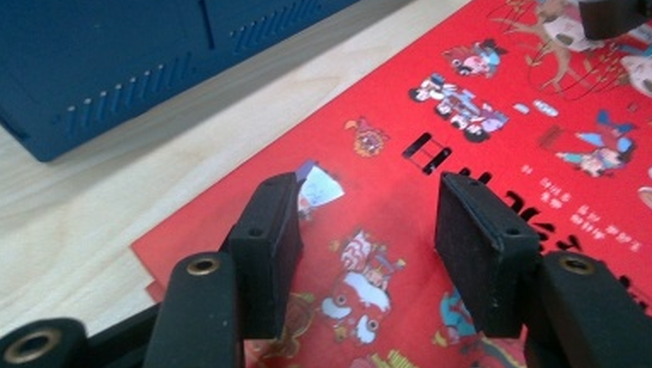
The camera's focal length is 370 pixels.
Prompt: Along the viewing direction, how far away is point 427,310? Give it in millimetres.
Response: It's roughly 87 mm from the lens.

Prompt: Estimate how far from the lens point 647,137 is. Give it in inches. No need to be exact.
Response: Point 647,137 sits about 5 in away.

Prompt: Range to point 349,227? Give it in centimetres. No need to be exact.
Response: It's roughly 10 cm from the lens.

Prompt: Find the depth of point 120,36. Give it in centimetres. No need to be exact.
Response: It's about 14 cm away.

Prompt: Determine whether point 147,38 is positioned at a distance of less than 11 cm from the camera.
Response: no

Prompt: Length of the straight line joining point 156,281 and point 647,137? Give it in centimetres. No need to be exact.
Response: roughly 17 cm

